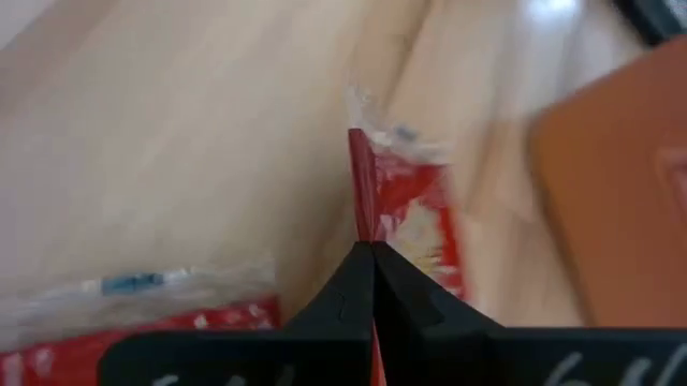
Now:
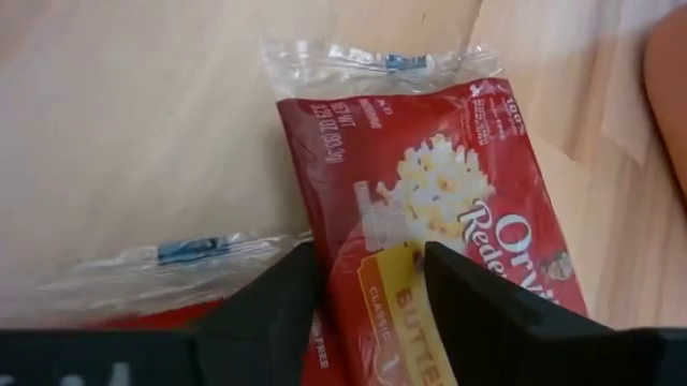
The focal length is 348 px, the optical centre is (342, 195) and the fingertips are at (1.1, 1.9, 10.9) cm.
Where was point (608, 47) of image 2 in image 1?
[501, 132]
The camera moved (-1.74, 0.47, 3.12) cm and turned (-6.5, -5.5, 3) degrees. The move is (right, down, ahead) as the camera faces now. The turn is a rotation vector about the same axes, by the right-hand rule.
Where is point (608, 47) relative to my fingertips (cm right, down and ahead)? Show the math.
Match in image 1: (501, 132)
Lens distortion: small
With the camera's turn undone = (501, 132) rotated by (6.5, 5.5, -3) degrees = (544, 76)
Shift in x = 544 - 608 = -64 px
Pixels from centre = 544 - 342 = 202 px
Depth = (focal length · move right - pixels from centre · move ahead) / shift = (348 · (-1.74) - 202 · 3.12) / (-64) = (-605.52 - 630.24) / (-64) = -1235.76 / (-64) = 19.3 cm
Right of the camera ≈ 14.9 cm
Down from the camera ≈ -8.3 cm
From the fingertips = (right, down, depth) - fingertips = (14.9, -8.3, 19.3) - (1.1, 1.9, 10.9) = (13.8, -10.2, 8.4) cm
Would closing now pinch that exact spot? no
